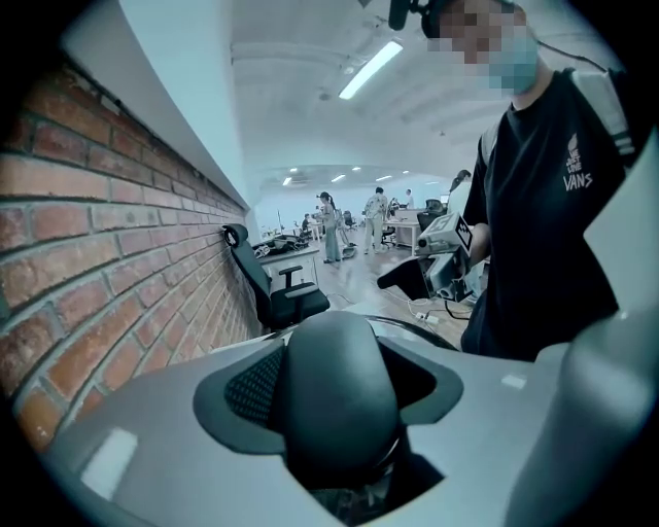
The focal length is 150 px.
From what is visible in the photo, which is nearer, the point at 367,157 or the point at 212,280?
the point at 212,280

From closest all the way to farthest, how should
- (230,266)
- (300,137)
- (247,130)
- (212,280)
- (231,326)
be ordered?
(212,280), (231,326), (230,266), (247,130), (300,137)

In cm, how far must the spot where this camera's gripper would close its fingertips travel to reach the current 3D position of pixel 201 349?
53.0

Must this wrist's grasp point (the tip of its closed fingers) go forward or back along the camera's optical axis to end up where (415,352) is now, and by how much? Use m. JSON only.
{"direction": "back", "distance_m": 0.035}

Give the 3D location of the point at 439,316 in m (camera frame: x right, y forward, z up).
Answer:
(1.311, 1.571, -0.651)

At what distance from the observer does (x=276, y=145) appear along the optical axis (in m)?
2.393

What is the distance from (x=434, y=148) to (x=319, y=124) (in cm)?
318.0

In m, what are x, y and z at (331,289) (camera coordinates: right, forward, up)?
(0.030, 2.534, -0.458)

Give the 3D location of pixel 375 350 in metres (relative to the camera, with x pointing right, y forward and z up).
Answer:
(0.031, 0.093, -0.059)

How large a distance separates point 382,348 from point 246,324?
116.4cm

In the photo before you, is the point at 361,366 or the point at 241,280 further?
the point at 241,280

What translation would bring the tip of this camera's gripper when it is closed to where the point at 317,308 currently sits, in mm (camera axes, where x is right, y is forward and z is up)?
(-102, 1111, -321)

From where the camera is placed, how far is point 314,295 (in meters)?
1.326

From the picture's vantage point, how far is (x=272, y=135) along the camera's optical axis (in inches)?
88.80

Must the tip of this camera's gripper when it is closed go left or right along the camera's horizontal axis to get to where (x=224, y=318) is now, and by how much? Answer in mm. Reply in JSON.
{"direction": "left", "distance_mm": 518}

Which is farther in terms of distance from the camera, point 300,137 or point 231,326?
point 300,137

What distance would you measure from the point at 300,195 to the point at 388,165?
3.034m

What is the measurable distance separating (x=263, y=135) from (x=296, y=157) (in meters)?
0.749

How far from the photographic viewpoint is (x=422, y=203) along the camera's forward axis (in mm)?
4554

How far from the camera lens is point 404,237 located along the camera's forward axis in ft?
12.838

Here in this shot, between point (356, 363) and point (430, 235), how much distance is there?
275 millimetres

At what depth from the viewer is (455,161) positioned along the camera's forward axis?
350.2cm

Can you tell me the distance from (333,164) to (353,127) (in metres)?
0.919

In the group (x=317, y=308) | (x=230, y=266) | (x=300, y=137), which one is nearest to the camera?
(x=230, y=266)

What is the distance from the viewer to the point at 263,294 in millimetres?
1039

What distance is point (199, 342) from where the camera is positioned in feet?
1.218

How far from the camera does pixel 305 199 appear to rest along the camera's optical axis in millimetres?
5158
